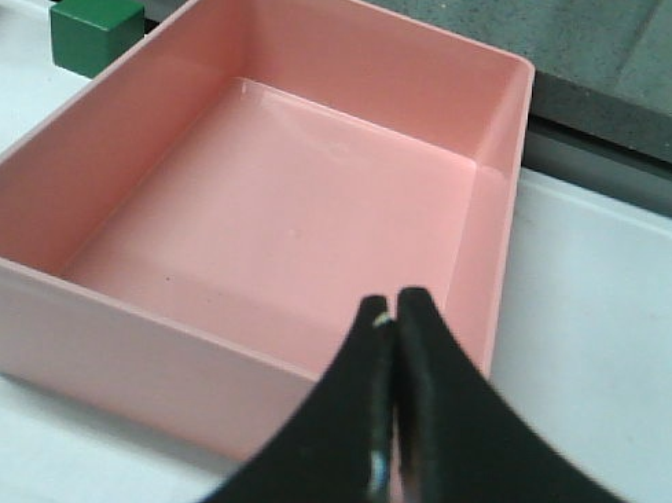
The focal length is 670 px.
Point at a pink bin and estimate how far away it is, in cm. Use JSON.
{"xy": [301, 150], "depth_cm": 51.6}
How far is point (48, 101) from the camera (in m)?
0.497
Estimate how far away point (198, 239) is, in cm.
42.5
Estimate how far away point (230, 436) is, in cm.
31.5
